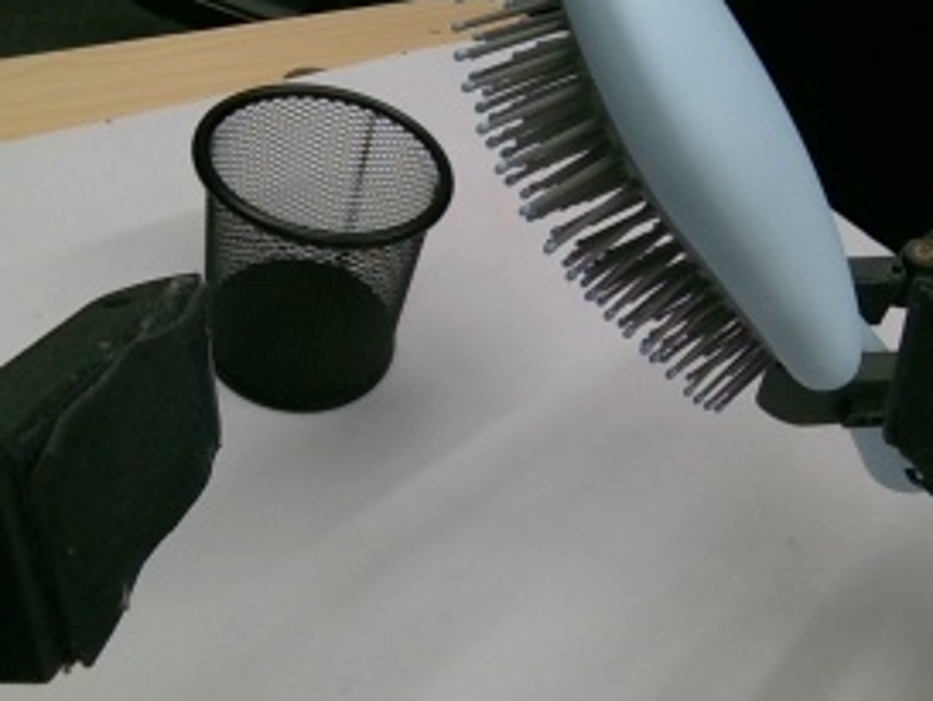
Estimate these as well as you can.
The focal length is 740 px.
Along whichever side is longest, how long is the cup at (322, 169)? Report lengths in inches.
4.9 inches
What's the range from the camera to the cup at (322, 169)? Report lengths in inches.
12.2 inches
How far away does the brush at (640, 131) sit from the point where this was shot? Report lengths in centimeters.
12.1 centimeters
